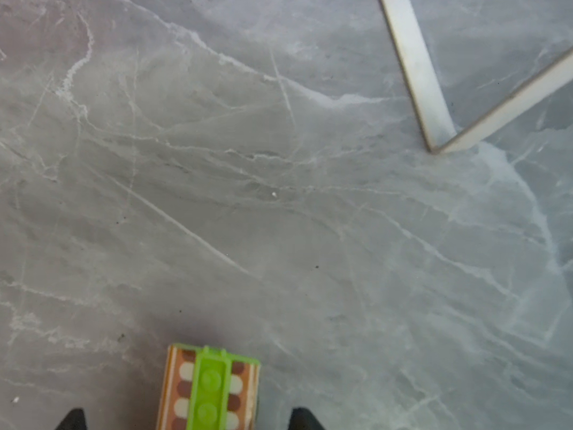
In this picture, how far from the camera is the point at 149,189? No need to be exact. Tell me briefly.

Looking through the camera, the point at 149,189 is about 13 cm away.

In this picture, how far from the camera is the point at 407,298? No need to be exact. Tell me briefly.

Looking through the camera, the point at 407,298 is about 15 cm away.

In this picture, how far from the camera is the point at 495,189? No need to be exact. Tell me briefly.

Looking through the camera, the point at 495,189 is about 17 cm away.

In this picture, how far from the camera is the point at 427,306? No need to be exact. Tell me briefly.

Looking through the camera, the point at 427,306 is about 15 cm away.

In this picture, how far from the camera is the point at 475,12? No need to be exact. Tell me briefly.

Looking through the camera, the point at 475,12 is about 19 cm away.

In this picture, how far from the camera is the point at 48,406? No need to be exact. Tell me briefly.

Looking through the camera, the point at 48,406 is about 10 cm away.

